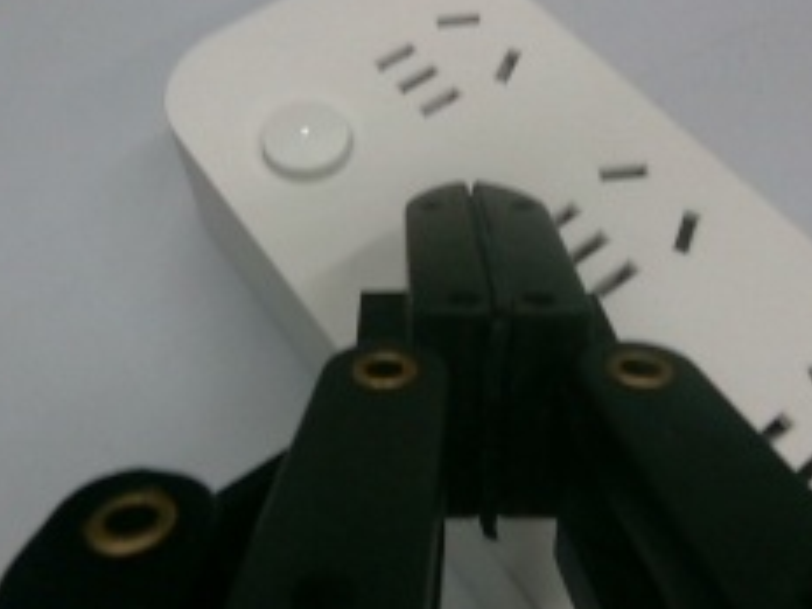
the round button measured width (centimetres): 1.5
